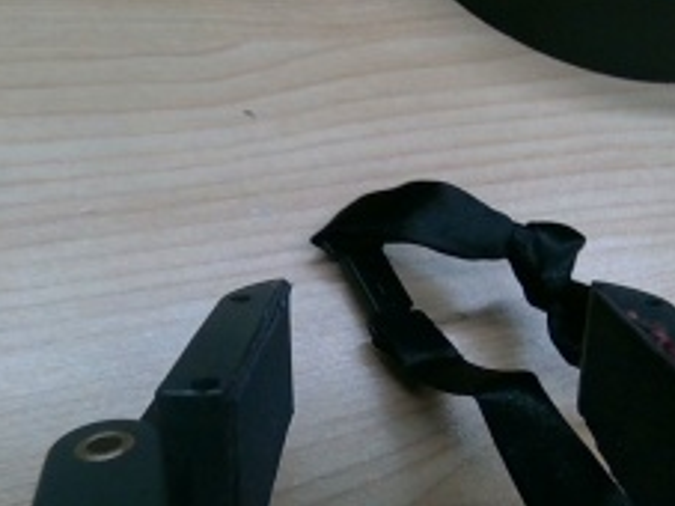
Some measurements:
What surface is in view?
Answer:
It is a light surface with a wood grain pattern.
How far from the camera would you say the surface at 120,439 is? Report lengths in m.
Answer:
~0.068 meters
How far is the surface at 602,138 from where the picture was taken? Report lengths in m.
Answer:
~0.181 meters
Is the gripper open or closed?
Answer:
It is open.
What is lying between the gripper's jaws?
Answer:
A knotted black ribbon-like strap is lying between the jaws.
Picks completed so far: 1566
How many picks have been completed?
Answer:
1566 picks have been completed so far.
Estimate the camera's range to the looped strap at pixel 447,218. Report lengths in m.
Answer:
~0.128 meters
closer to camera: the surface at 206,302 or the surface at 524,197?
Answer:
the surface at 206,302
